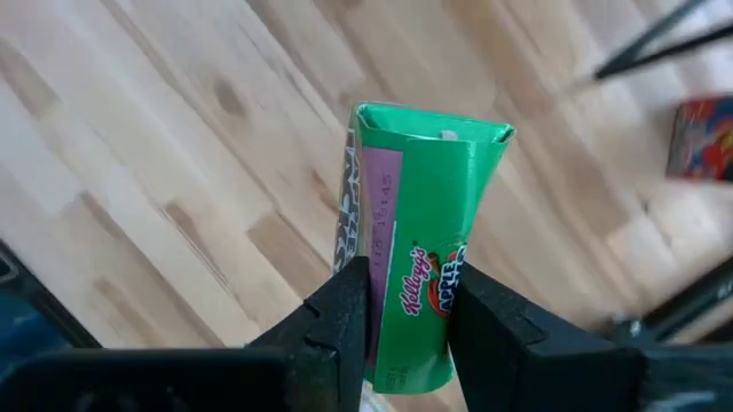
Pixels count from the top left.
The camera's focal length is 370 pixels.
range the spot at pixel (592, 72) to the green cereal box at (423, 218) ... 33 cm.
depth at the green cereal box at (423, 218) ... 8 cm.
more remote of the spot at pixel (396, 364) and the spot at pixel (549, 134) ... The spot at pixel (549, 134).
the spot at pixel (205, 303)–the spot at pixel (528, 188) distance ... 32 cm.
estimated 3D distance, the spot at pixel (396, 364) to the spot at pixel (549, 134) ... 31 cm.
the spot at pixel (480, 102) camera depth ... 33 cm.
the spot at pixel (105, 242) range from camera ... 34 cm.
